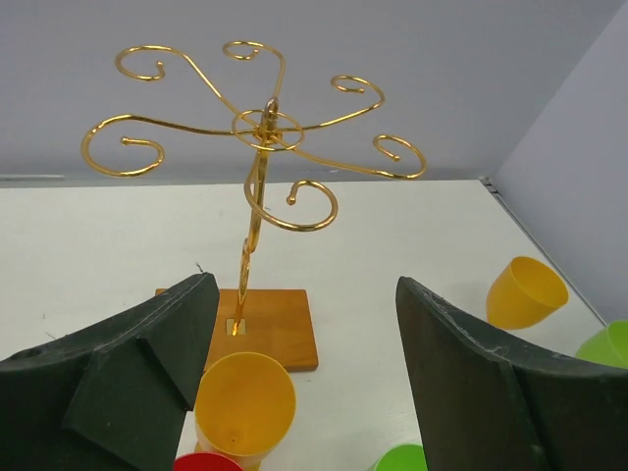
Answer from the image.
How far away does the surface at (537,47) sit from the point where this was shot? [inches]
Roughly 29.2 inches.

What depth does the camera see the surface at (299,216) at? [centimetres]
Roughly 71.6 centimetres.

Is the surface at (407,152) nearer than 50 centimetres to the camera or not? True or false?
False

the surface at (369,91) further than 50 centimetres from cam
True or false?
True

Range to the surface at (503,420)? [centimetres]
It's roughly 6.2 centimetres from the lens.

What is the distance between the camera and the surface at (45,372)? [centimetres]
5.7 centimetres, roughly.

